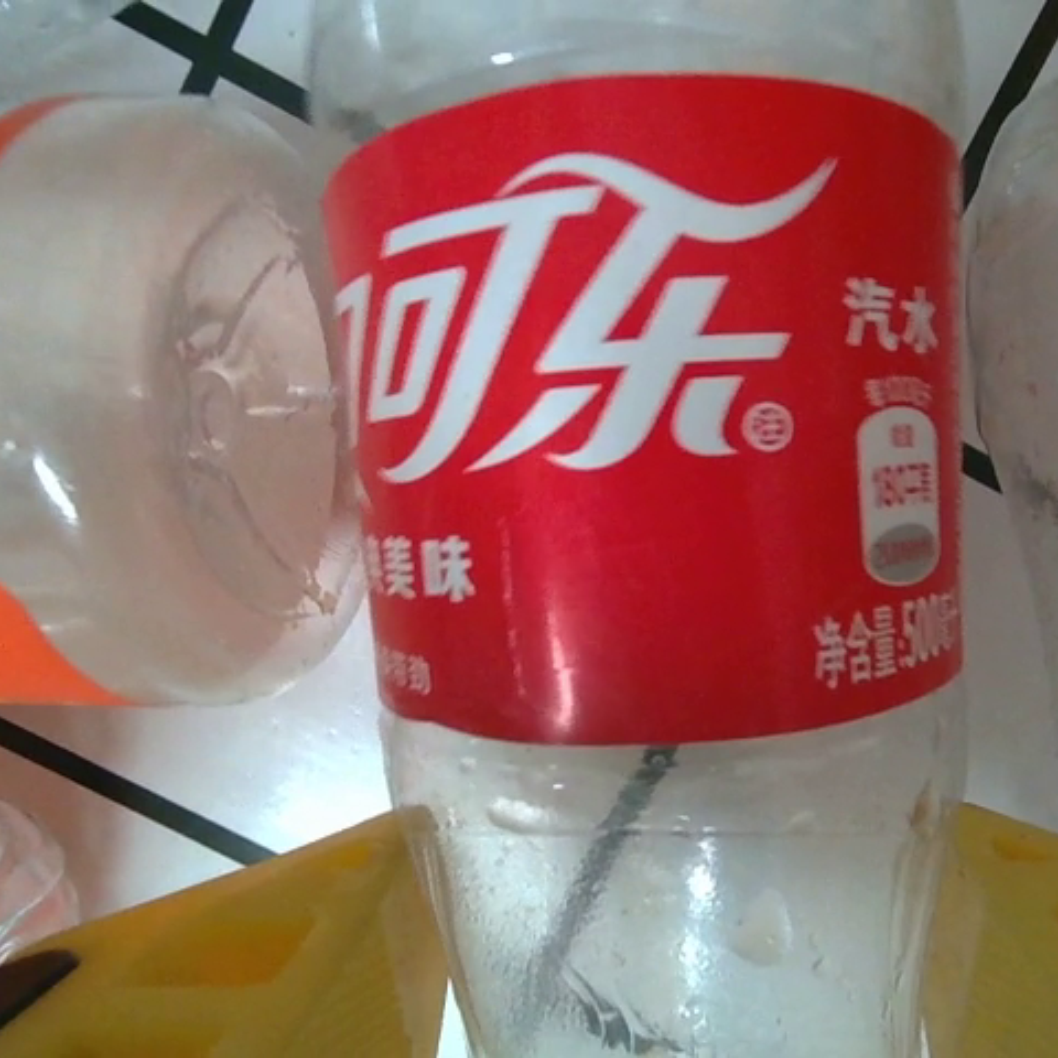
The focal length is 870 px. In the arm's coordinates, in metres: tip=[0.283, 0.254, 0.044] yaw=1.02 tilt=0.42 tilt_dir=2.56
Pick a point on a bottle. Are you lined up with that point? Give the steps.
Bottle: pixel (642, 241)
Spot straight below the gripper: (677, 859)
Gap right in the picture ~ -0.003 m
Gap up in the picture ~ 0.056 m
Picture right, in the arm's axes = (cos(yaw), sin(yaw)) = (cos(1.02), sin(1.02)) = (0.523, 0.852)
Picture up, in the arm's axes = (-sin(yaw), cos(yaw)) = (-0.852, 0.523)
Move = gap right * picture right + gap up * picture up = -0.003 * (0.523, 0.852) + 0.056 * (-0.852, 0.523) = (-0.049, 0.027) m
Target = tip + move = (0.283, 0.254) + (-0.049, 0.027) = (0.234, 0.281) m
Distance to move = sqrt((-0.049)**2 + 0.027**2) = 0.056 m
Lined up (within 0.02 m)? 0.056 >= 0.02, so no
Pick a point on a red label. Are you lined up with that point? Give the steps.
Red label: pixel (646, 307)
Spot straight below the gripper: (677, 859)
Gap right in the picture ~ -0.002 m
Gap up in the picture ~ 0.051 m
Picture right, in the arm's axes = (cos(yaw), sin(yaw)) = (cos(1.02), sin(1.02)) = (0.523, 0.852)
Picture up, in the arm's axes = (-sin(yaw), cos(yaw)) = (-0.852, 0.523)
Move = gap right * picture right + gap up * picture up = -0.002 * (0.523, 0.852) + 0.051 * (-0.852, 0.523) = (-0.044, 0.025) m
Target = tip + move = (0.283, 0.254) + (-0.044, 0.025) = (0.239, 0.279) m
Distance to move = sqrt((-0.044)**2 + 0.025**2) = 0.051 m
Lined up (within 0.02 m)? 0.051 >= 0.02, so no
